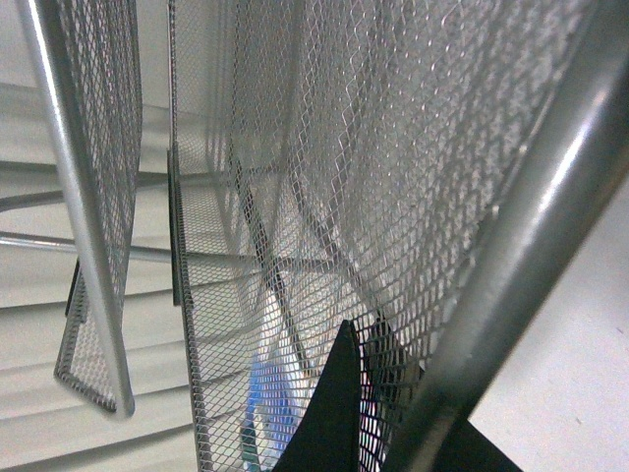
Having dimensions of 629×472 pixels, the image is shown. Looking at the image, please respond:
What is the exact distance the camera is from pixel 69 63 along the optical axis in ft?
0.296

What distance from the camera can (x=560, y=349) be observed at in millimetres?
151

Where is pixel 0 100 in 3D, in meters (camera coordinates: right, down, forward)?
(-0.289, -0.129, 0.357)

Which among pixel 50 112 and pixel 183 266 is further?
pixel 183 266

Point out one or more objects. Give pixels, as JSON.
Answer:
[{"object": "rack", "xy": [324, 147]}]

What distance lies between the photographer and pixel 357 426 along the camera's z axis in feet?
0.216

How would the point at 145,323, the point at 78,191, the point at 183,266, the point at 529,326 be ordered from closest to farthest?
the point at 78,191, the point at 529,326, the point at 183,266, the point at 145,323

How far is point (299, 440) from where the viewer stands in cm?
6.3

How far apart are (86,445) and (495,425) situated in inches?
28.94

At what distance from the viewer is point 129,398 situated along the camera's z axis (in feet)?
0.564

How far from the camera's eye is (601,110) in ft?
0.401

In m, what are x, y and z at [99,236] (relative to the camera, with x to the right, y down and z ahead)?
(-0.065, -0.001, 0.117)

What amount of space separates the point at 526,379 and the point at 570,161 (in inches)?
3.66

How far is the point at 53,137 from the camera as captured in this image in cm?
9.7

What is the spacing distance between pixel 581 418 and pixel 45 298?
0.542 metres

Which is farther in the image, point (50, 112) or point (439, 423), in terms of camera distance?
point (50, 112)

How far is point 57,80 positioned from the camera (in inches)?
3.50
